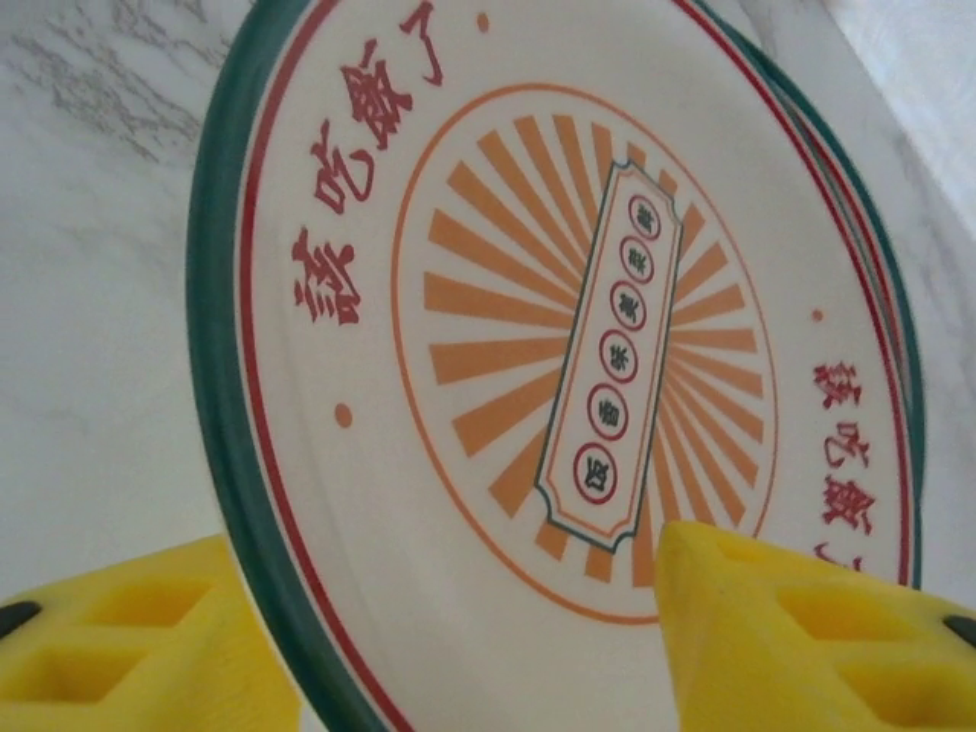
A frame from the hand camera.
what correction lines the end effector up with the round plate at pixel <610, 305>? horizontal and vertical
[cm] Tell me briefly.
The offset is 3.2 cm right and 0.5 cm up.
How far does the hand have to reach forward to get level with the round plate at pixel <610, 305>? [cm] Tell me briefly.
Roughly 8.3 cm.
